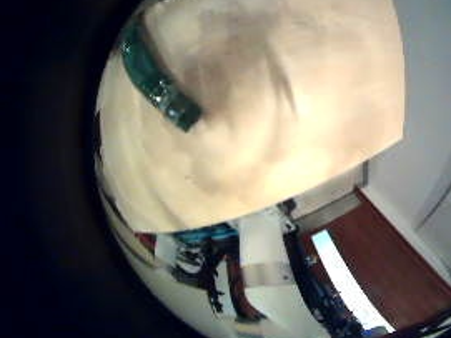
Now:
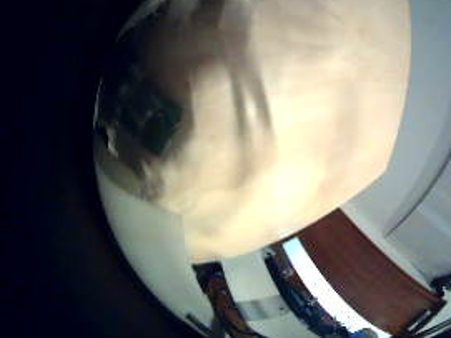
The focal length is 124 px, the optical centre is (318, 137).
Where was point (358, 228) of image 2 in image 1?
[388, 222]
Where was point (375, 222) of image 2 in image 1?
[405, 213]
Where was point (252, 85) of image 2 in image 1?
[263, 49]
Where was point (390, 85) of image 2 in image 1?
[377, 45]
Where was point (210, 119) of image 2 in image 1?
[240, 69]
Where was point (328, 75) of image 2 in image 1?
[313, 39]
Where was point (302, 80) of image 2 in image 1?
[294, 44]
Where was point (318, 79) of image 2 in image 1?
[305, 42]
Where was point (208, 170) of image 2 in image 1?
[236, 104]
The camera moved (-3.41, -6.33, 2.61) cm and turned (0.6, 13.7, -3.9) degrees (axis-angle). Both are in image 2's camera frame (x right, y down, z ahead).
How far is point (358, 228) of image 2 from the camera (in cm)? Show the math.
In image 1: (388, 222)
Lens distortion: too large to triangulate
Depth by eye ≈ 111.9 cm
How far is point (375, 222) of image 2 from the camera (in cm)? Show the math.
In image 1: (405, 213)
Lens distortion: too large to triangulate
Depth by eye ≈ 105.0 cm
